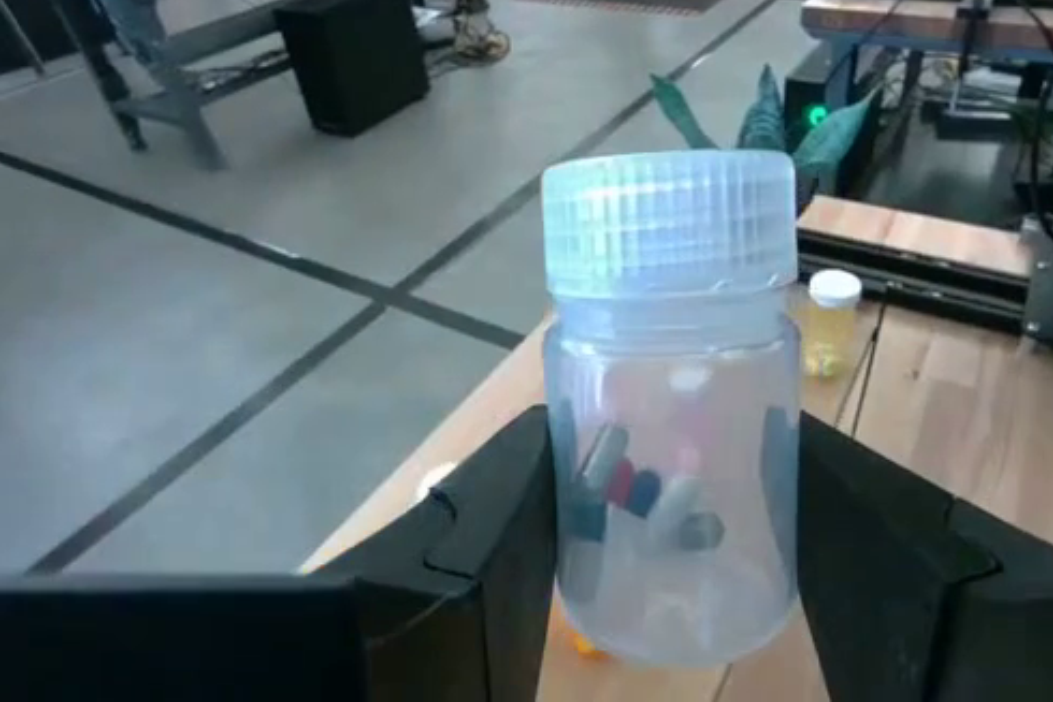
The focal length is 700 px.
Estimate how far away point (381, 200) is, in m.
2.734
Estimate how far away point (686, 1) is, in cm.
454.9
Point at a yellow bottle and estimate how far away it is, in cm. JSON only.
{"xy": [834, 286], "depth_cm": 38.2}
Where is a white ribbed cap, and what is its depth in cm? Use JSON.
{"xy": [667, 220], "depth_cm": 8.6}
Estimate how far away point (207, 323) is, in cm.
217.4
